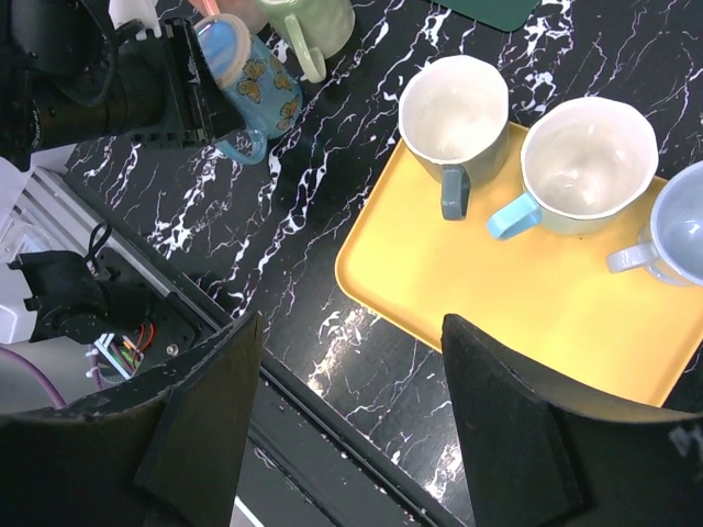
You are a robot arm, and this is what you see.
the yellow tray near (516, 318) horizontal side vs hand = right
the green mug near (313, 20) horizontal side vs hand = left
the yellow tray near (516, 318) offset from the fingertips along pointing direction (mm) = 133
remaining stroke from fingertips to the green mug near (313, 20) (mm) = 393
